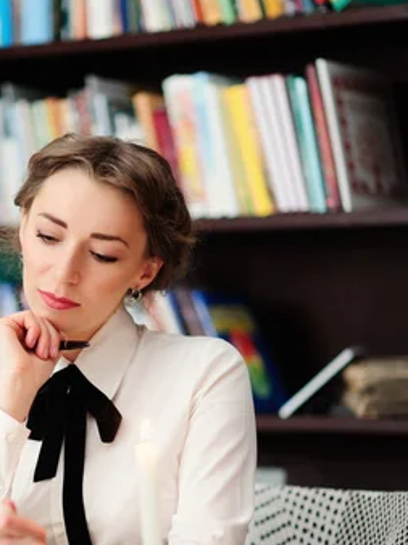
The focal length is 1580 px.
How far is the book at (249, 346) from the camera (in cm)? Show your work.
Edges: (215, 296), (274, 414)
Real size ≈ 26.8 cm
Size in pixels = √((274 − 215)² + (414 − 296)²) = 132 px
Depth = focal length × real size ÷ size in pixels = 1580 × 26.8 ÷ 132 = 320.8 cm
